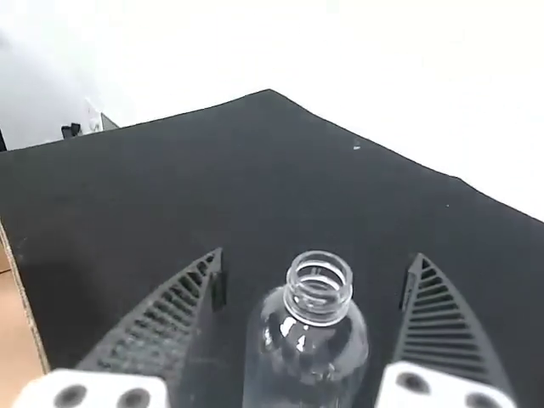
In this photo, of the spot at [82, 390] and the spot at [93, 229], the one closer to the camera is the spot at [82, 390].
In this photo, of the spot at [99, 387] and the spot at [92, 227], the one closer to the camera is the spot at [99, 387].
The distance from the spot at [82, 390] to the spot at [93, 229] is 19.6 cm.
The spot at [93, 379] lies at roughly 7.6 cm from the camera.
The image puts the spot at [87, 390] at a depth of 7.4 cm.
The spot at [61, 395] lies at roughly 7.3 cm from the camera.
